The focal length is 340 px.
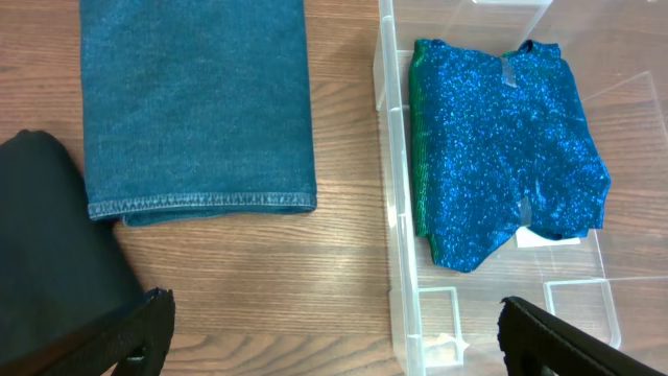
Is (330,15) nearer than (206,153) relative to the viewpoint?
No

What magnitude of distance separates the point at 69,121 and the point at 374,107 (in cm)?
34.5

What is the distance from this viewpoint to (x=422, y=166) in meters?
0.36

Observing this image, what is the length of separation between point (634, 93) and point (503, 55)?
13.4 cm

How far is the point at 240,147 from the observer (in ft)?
1.07

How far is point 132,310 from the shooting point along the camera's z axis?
3.06 inches

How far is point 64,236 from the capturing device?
0.31 metres

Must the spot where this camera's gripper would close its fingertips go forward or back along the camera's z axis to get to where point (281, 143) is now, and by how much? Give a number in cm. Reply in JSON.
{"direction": "forward", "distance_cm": 23.9}

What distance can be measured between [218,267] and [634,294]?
0.46 metres

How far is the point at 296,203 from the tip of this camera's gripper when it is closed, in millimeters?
237

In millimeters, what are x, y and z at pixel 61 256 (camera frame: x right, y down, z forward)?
(-254, 62, 309)

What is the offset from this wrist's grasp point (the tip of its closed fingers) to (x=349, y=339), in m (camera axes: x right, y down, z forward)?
(0.014, 0.120, 0.249)

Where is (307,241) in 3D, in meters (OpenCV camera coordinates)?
(-0.031, 0.056, 0.363)

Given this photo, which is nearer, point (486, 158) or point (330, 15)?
point (486, 158)

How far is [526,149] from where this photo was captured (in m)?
0.37

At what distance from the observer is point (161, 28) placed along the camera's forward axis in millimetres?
342

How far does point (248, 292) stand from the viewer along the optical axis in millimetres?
347

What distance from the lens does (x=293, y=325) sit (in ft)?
1.13

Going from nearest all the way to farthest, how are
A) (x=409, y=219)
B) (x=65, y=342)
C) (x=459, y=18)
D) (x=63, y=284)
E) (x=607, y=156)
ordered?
(x=65, y=342), (x=409, y=219), (x=63, y=284), (x=459, y=18), (x=607, y=156)

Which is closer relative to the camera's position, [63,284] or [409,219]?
[409,219]

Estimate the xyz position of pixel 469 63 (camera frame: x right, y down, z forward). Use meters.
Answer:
(0.147, -0.139, 0.372)

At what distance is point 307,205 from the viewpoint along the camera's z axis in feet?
1.09

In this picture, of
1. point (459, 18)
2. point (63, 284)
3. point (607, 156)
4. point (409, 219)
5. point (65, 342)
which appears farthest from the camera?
point (607, 156)

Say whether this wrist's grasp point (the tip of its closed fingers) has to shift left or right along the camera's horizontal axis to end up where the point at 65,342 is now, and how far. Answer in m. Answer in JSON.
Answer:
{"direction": "left", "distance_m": 0.051}

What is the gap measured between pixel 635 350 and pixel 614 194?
16.9cm

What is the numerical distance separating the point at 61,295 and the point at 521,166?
46.7cm

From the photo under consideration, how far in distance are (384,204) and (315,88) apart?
15.9 centimetres
